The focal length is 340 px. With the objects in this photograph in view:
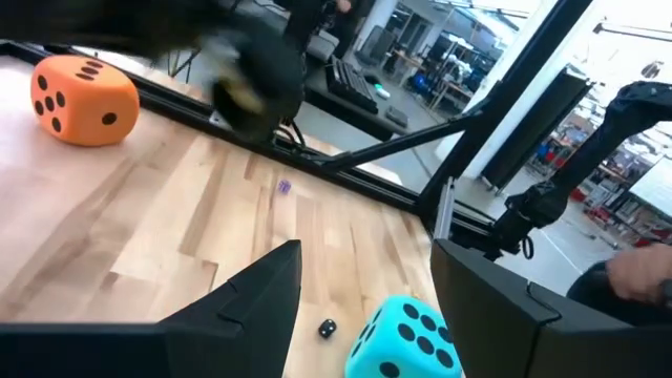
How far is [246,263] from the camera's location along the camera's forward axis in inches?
14.85

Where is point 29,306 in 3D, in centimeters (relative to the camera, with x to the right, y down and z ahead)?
(-22.4, 8.2, 24.3)

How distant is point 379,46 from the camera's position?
492.4 cm

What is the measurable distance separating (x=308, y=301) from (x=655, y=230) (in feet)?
16.88

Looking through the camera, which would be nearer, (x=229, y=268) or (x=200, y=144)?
(x=229, y=268)

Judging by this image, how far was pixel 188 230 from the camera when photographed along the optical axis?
0.38 meters

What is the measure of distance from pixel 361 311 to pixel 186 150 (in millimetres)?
338

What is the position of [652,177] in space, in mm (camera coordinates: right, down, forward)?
(3705, -167, 3976)

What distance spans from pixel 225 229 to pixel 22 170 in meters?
0.20

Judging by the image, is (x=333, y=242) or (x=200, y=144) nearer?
(x=333, y=242)

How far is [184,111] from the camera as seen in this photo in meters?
0.56

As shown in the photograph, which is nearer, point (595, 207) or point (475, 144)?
point (475, 144)

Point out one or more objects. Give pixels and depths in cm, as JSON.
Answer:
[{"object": "large orange die", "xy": [85, 100], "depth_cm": 36.9}]

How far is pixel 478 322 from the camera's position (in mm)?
79

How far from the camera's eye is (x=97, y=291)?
10.79 inches

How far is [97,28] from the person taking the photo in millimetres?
140

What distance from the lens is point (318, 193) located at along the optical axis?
585mm

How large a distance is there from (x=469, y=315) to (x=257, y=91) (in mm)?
125
